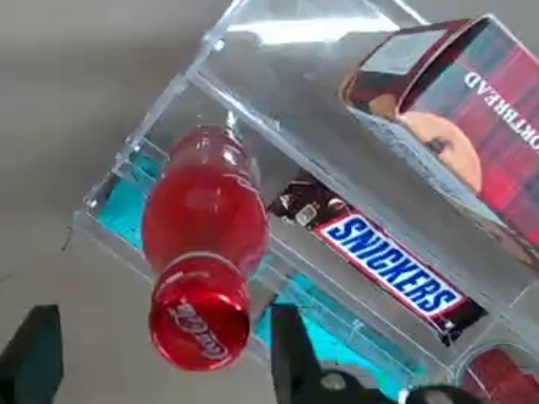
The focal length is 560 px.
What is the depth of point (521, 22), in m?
0.38
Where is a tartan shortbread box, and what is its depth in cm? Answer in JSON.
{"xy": [453, 92], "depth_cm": 16.1}
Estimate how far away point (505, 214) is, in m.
0.17
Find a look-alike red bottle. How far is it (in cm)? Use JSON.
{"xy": [205, 221], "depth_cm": 18.4}
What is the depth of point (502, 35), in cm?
16.0
